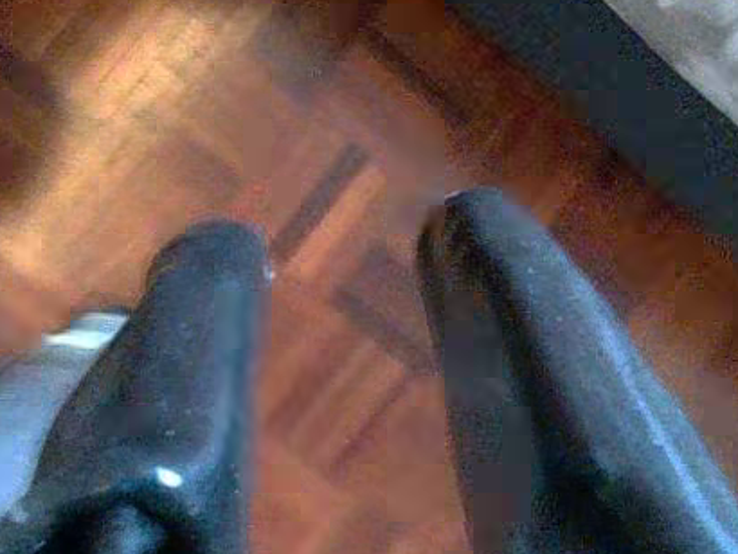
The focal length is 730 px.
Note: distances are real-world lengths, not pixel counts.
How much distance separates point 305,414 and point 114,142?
30.0 centimetres

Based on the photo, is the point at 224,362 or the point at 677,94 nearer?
the point at 224,362

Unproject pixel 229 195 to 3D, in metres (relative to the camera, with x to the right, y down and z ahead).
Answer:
(-0.125, -0.072, 0.632)

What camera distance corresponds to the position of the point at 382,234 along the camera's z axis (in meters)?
0.665

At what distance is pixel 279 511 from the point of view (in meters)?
0.688

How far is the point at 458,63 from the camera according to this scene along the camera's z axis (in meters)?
0.660

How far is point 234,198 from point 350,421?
238mm

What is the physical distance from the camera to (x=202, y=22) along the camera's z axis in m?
0.614

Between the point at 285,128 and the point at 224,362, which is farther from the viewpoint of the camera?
the point at 285,128

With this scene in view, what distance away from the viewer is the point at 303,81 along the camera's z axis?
636mm

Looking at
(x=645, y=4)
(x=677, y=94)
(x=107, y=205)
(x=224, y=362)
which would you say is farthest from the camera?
(x=107, y=205)

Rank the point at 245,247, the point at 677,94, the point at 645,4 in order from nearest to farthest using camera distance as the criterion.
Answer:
the point at 245,247
the point at 645,4
the point at 677,94

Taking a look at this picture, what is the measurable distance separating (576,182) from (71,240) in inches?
18.36

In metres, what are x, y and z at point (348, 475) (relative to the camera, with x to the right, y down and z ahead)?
(-0.022, 0.195, 0.695)

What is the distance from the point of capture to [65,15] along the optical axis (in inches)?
23.27

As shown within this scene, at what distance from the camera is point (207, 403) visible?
0.062 metres

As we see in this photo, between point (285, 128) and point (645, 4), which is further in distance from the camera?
point (285, 128)

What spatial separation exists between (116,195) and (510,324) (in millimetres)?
594

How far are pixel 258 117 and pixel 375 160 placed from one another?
0.363 feet

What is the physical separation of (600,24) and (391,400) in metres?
0.371

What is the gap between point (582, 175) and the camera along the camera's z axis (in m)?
0.699

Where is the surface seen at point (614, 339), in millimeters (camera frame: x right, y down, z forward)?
(23, 6, 68)

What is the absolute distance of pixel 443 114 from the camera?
66.3 centimetres
